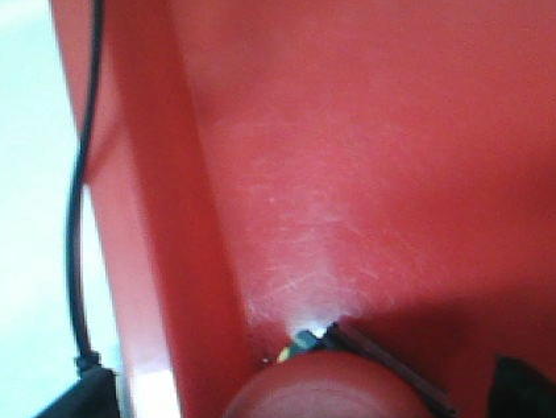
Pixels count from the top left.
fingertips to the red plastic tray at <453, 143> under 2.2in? No
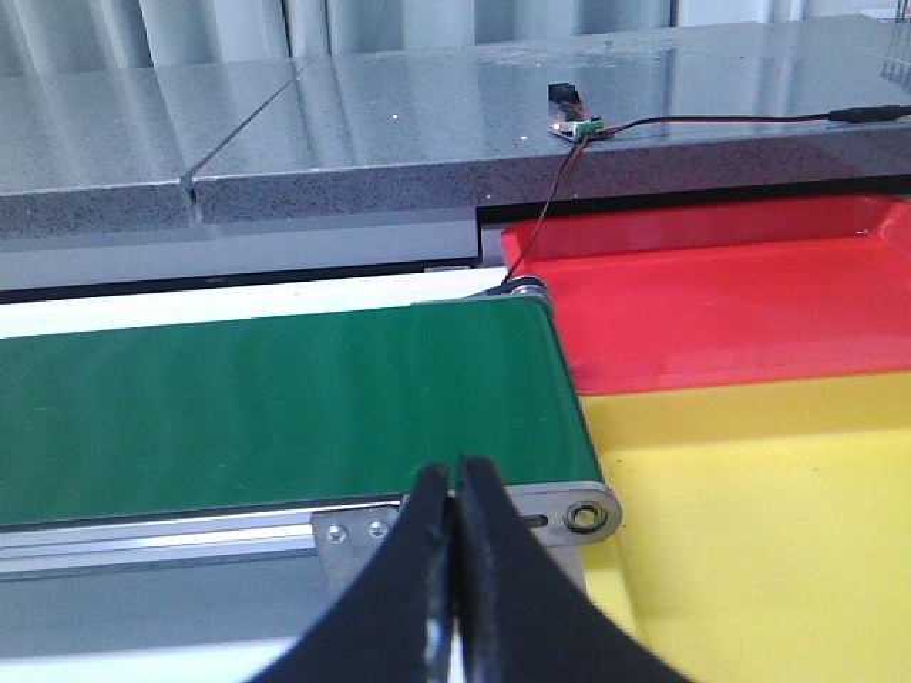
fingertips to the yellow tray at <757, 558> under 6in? No
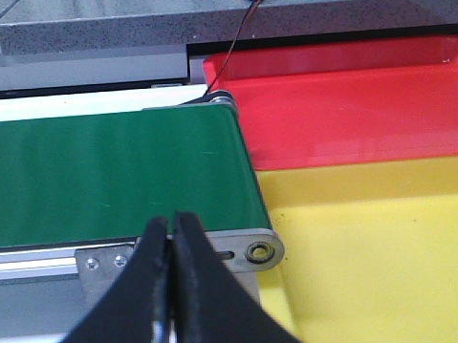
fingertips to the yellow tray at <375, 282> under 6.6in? No
